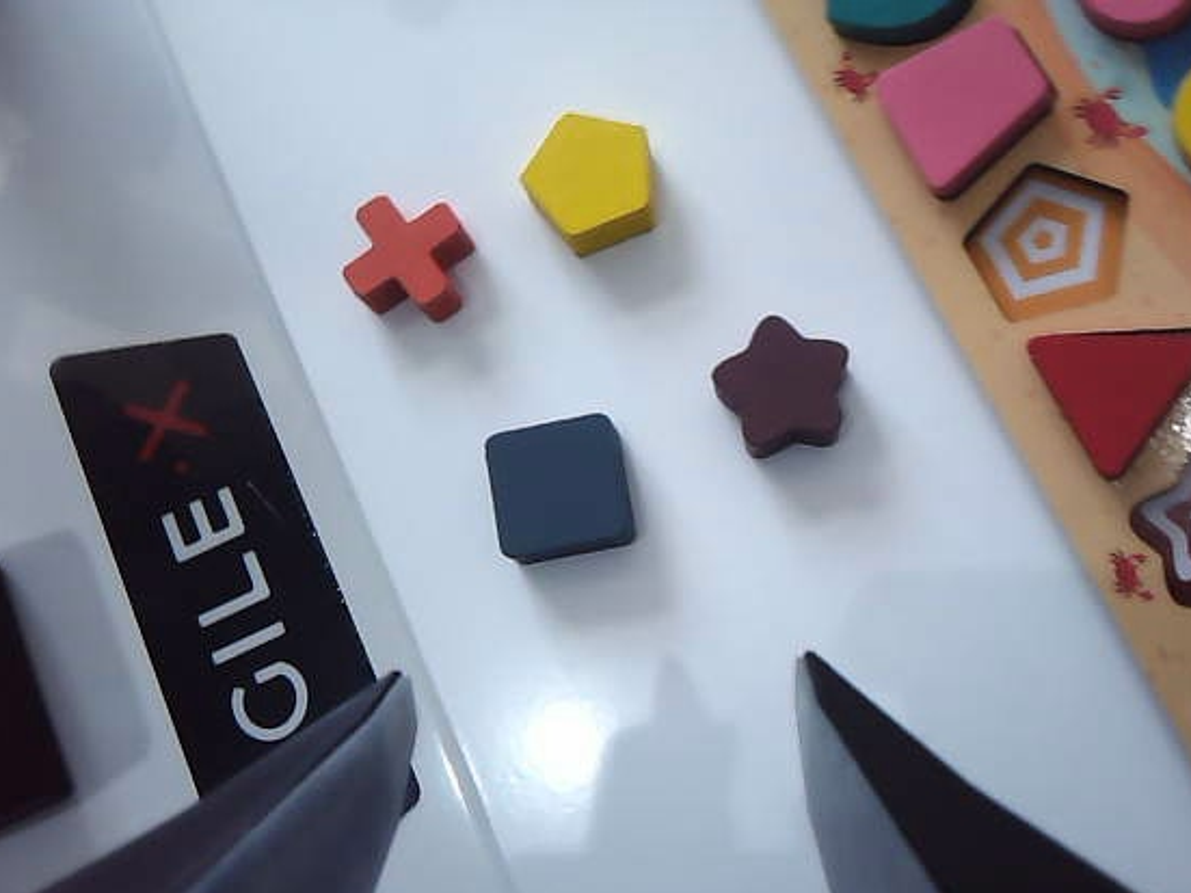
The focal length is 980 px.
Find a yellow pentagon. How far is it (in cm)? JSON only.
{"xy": [589, 178], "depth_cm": 26.1}
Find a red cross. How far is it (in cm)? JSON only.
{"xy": [411, 254], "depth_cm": 26.2}
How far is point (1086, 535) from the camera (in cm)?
23.1
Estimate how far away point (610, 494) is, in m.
0.242
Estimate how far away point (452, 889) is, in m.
0.243
